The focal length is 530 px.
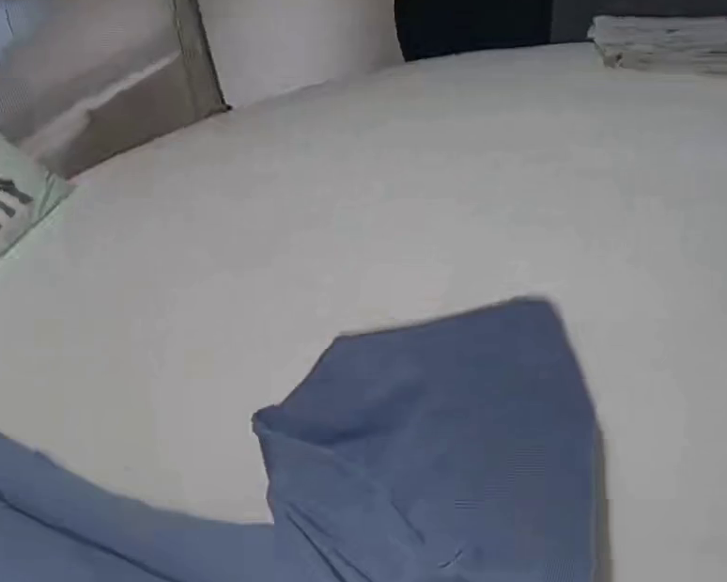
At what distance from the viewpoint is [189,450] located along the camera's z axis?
246 mm

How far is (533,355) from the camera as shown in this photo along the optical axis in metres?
0.206

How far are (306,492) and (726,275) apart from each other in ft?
0.743

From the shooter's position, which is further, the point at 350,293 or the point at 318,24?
the point at 318,24

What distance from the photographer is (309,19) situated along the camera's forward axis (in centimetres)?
244.0

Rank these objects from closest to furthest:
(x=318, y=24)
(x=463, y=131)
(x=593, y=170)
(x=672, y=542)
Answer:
1. (x=672, y=542)
2. (x=593, y=170)
3. (x=463, y=131)
4. (x=318, y=24)

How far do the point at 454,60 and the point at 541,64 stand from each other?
22.4 centimetres

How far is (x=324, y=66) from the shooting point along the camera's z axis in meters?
2.537

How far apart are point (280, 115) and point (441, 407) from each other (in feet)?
2.718

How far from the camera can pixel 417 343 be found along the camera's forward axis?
0.231 m

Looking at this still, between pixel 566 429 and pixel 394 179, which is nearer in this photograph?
pixel 566 429

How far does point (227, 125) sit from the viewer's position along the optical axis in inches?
40.38

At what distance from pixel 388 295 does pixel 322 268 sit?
7.0cm

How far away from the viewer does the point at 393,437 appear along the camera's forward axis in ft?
0.621

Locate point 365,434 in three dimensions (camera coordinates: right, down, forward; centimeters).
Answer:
(0.0, 5.2, 19.6)

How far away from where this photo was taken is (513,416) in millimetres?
179

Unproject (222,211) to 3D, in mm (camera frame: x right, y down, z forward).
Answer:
(-143, -83, 541)

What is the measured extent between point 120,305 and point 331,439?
0.309 m

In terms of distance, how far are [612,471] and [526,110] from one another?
0.485 m

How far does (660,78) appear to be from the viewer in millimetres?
615

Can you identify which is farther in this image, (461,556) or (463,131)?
(463,131)

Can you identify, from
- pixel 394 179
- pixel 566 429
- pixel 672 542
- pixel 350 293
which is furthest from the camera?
pixel 394 179

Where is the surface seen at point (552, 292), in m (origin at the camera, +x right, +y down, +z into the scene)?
(0.093, -0.001, 0.257)
